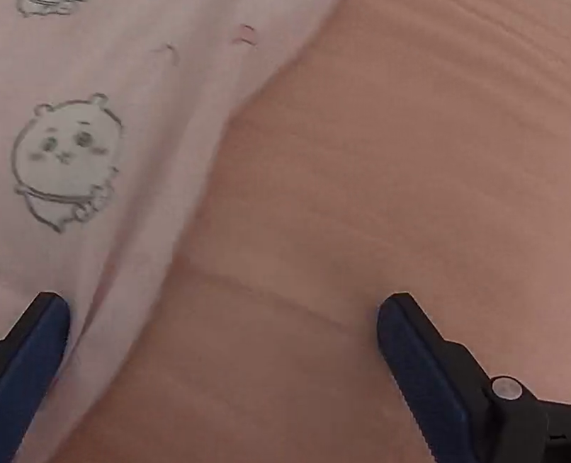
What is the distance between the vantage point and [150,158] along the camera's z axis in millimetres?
123

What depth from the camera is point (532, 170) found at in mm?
142

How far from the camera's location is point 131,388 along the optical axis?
109mm

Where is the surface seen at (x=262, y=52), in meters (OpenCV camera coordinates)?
(-0.007, -0.061, 0.141)

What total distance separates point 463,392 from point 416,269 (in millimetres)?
53

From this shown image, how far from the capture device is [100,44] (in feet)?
0.441

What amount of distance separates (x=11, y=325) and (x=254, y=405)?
7.1cm

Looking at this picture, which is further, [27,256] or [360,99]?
[360,99]

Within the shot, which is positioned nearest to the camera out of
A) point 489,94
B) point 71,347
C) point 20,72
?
point 71,347

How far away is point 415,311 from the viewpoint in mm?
105

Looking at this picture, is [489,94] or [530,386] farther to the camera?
[489,94]

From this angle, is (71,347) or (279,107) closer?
(71,347)

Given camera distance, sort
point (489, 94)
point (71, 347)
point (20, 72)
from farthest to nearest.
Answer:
point (489, 94) → point (20, 72) → point (71, 347)

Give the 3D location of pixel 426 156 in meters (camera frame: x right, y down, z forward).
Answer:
(0.047, -0.024, 0.139)

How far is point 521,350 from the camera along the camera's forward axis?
0.400 feet

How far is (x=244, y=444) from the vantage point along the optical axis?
0.108 meters

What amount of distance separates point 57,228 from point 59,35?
79 mm

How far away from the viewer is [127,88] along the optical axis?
0.129 metres

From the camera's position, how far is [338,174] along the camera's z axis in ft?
0.438

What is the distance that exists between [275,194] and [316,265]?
0.080ft

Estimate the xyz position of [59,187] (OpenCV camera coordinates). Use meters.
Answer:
(-0.067, -0.012, 0.117)
